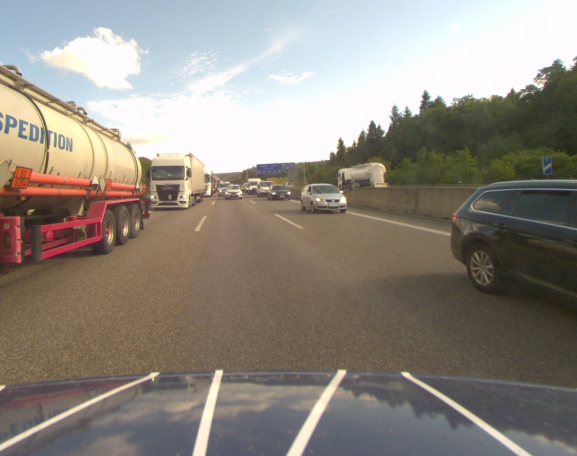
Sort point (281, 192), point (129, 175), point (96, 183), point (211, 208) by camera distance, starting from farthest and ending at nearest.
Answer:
point (281, 192)
point (211, 208)
point (129, 175)
point (96, 183)

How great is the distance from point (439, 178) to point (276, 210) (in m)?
38.9

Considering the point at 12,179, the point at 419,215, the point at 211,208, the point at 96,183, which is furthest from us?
the point at 211,208

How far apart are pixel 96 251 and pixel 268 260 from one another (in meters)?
3.79

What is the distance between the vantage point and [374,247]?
32.0 feet

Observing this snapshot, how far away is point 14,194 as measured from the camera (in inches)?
166

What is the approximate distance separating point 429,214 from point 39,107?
1435cm

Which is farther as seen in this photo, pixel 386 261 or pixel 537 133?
pixel 537 133

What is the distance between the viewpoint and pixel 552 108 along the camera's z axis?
86.1 meters

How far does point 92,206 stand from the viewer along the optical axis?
852 cm

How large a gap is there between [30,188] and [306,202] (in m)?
15.6

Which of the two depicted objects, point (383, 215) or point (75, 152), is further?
point (383, 215)

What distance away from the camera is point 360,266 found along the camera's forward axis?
754 cm

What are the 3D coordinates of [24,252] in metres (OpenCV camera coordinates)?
(-3.83, 0.38, 4.70)

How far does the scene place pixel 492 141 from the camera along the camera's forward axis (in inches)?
3410

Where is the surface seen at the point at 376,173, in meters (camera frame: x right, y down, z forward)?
(10.34, -6.92, 47.64)

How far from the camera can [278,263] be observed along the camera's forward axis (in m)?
7.79

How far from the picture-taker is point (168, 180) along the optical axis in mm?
22421

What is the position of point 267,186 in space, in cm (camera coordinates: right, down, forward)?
(-286, -516, 4411)

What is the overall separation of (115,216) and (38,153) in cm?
394

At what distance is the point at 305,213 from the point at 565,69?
87.8m

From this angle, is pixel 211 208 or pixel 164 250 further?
pixel 211 208

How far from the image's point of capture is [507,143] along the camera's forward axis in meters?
81.4
